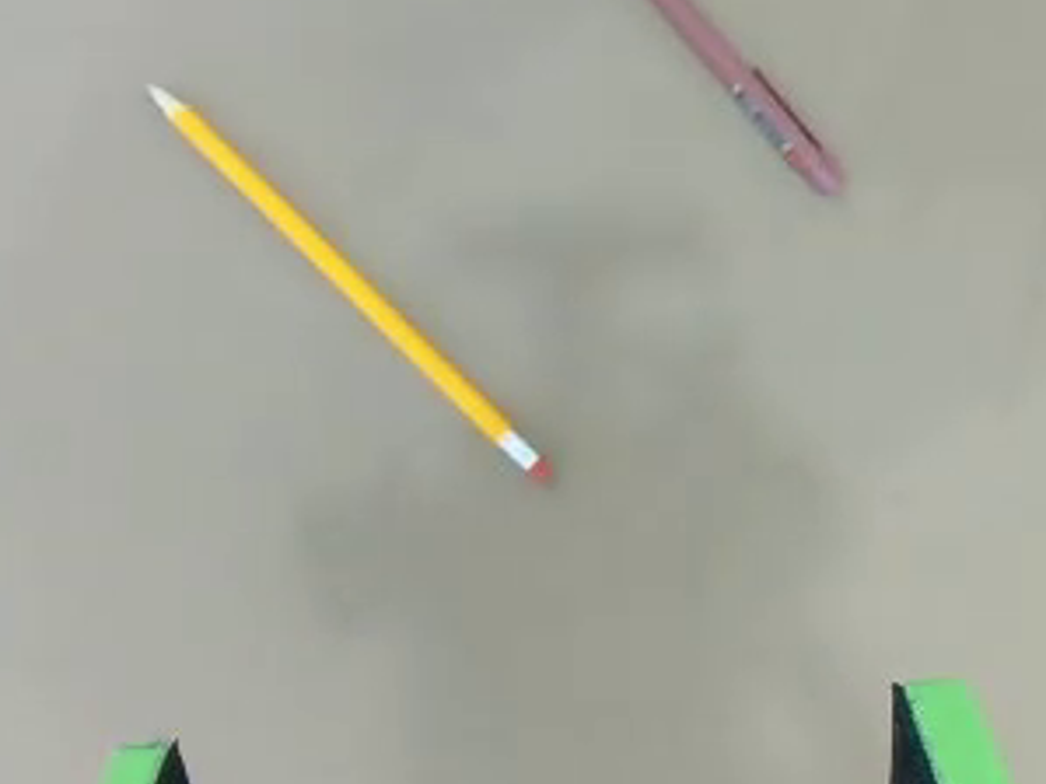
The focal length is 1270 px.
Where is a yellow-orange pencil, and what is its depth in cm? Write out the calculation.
Pixel: (187, 120)
Edge pixels: (157, 89), (545, 477)
Span in the image = √((545 − 157)² + (477 − 89)²) = 549 px
Actual span ≈ 18.4 cm
Distance from the camera = focal length × actual span / span in the image = 1270 × 18.4 / 549 = 42.6 cm
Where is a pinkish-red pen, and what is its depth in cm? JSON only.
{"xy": [764, 103], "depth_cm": 39.2}
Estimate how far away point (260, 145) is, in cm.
41.2
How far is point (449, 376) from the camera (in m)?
0.40
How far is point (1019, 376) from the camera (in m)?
0.39
